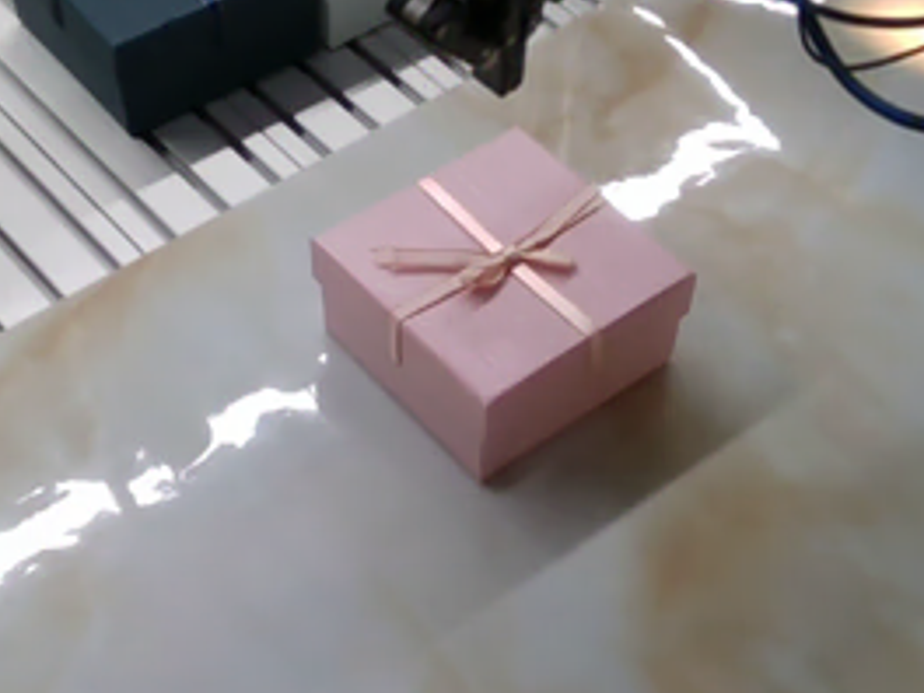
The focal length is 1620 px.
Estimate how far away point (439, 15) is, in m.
0.680
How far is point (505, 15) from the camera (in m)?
0.713
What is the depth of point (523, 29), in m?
0.745
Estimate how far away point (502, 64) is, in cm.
75.8
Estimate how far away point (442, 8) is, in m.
0.691
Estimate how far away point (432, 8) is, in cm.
68.0
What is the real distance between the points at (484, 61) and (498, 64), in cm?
0.9
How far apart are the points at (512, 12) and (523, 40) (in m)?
0.039
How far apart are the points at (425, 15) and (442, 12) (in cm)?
0.8
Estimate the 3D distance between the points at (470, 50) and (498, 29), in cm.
1.8
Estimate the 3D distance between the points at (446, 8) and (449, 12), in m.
0.002
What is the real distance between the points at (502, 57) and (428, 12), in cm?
8.2
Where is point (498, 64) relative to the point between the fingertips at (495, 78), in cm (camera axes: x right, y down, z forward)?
0.1, -0.2, -2.2
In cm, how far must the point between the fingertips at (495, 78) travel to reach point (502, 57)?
2.8
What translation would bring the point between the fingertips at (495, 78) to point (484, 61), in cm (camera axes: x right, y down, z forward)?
-0.5, -0.2, -2.8
